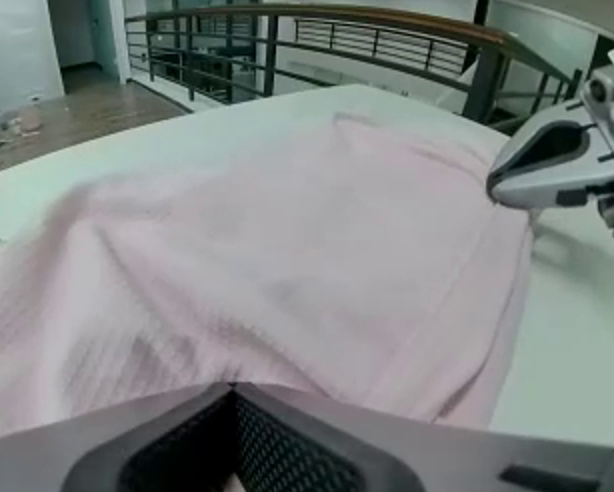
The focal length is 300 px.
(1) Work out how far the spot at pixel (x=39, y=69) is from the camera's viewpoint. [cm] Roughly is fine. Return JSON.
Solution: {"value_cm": 273}
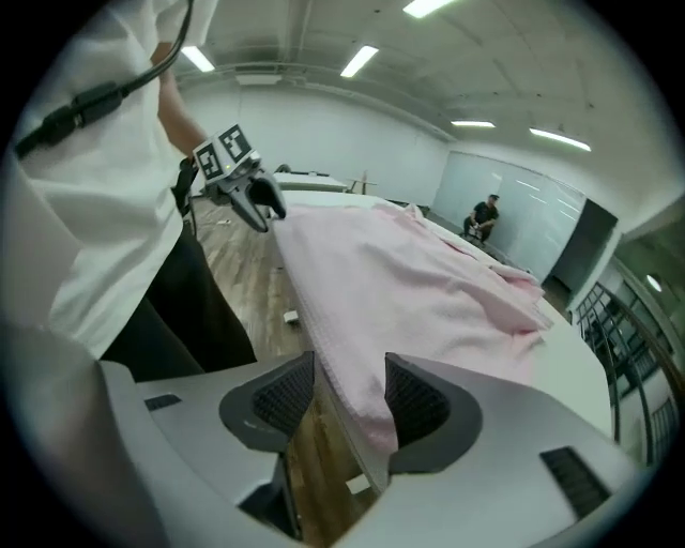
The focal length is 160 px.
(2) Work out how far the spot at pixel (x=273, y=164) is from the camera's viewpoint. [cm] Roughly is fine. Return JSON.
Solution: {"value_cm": 340}
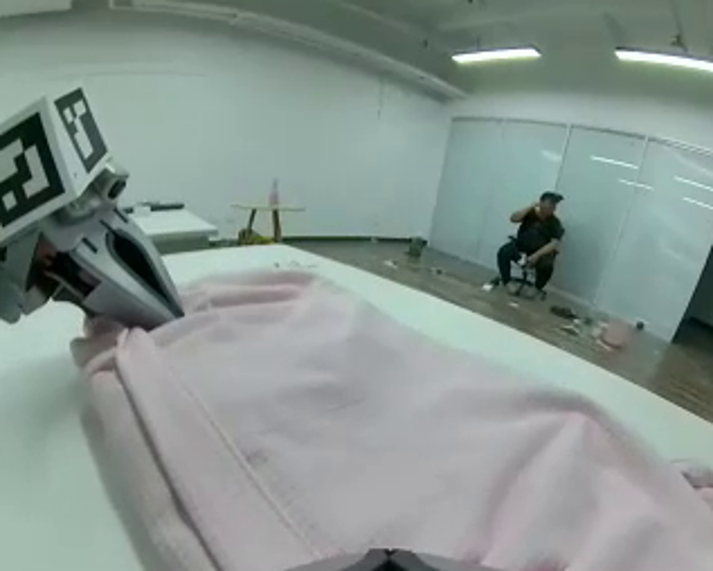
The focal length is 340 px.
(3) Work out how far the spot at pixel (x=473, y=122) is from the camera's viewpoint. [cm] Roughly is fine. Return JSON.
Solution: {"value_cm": 556}
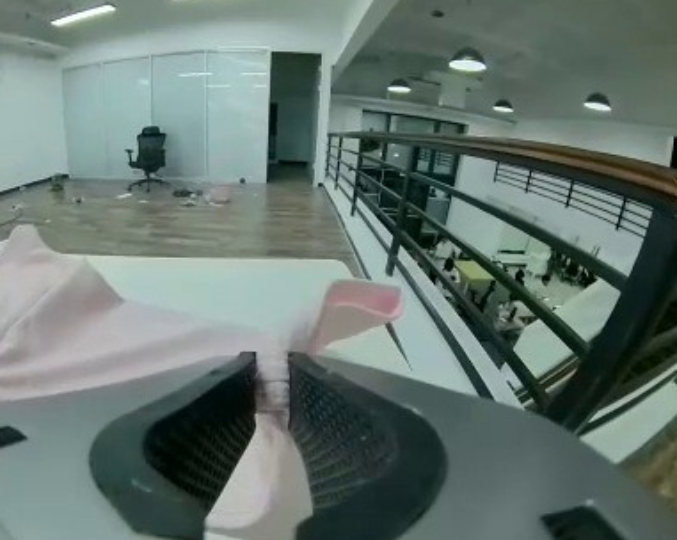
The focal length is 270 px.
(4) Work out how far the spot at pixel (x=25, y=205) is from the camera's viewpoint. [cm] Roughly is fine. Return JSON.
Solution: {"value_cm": 167}
